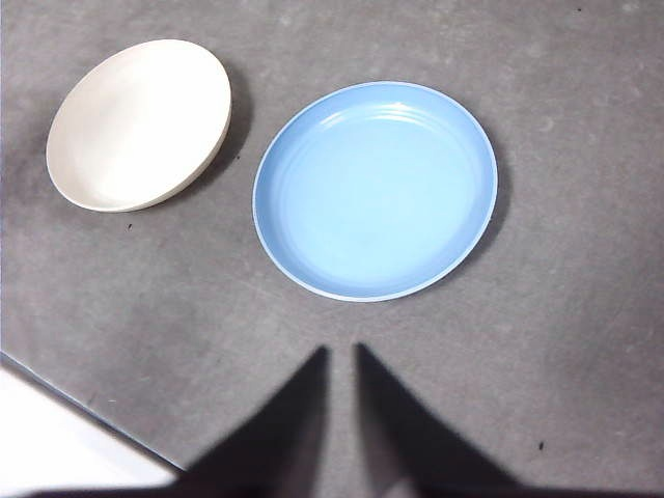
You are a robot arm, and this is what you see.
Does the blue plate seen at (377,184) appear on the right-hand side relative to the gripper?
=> Yes
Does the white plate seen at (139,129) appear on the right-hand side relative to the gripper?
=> No
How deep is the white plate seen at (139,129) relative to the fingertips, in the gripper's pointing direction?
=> Estimated 40 centimetres.
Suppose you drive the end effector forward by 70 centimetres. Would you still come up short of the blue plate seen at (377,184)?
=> No
